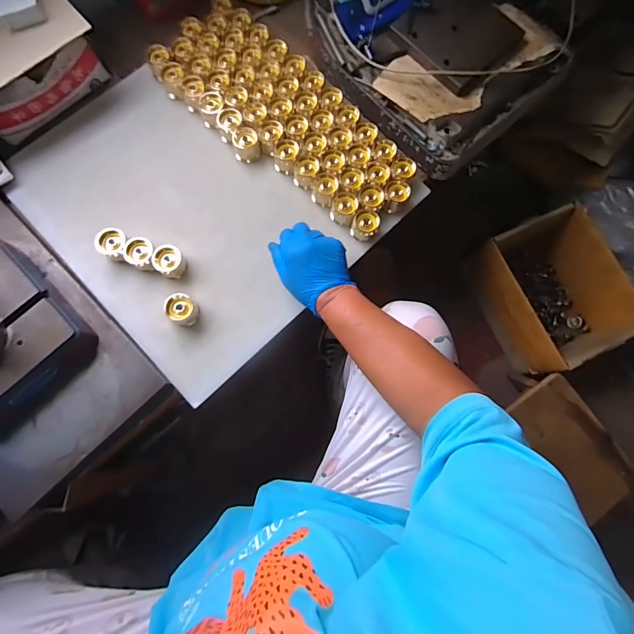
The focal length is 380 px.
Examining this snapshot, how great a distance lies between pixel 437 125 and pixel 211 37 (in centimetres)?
40.9

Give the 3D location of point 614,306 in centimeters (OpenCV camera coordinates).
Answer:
(68.5, -2.4, 87.5)

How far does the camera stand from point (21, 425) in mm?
497

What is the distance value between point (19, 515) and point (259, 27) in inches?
31.92

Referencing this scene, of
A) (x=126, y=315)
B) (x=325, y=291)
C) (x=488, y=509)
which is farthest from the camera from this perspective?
(x=126, y=315)

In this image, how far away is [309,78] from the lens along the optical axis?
627mm

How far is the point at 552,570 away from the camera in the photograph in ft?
0.68

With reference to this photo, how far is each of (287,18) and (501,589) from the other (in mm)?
893

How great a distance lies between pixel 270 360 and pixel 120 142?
0.54 m

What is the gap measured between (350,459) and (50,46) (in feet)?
2.37

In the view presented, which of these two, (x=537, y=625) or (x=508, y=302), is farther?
(x=508, y=302)

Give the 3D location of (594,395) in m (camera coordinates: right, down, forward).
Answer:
(0.743, 0.210, 1.017)

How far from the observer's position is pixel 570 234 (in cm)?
95.3

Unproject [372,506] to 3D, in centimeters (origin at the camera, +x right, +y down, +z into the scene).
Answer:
(7.1, 24.1, 48.3)

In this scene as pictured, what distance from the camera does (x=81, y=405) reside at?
0.51 m

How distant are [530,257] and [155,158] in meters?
0.93

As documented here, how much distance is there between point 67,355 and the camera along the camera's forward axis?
0.51 metres

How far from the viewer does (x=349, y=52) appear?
634mm

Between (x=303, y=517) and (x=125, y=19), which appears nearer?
(x=303, y=517)

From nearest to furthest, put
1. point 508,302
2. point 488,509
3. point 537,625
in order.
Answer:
point 537,625, point 488,509, point 508,302

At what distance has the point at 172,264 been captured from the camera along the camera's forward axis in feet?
1.81

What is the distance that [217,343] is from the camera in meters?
0.56
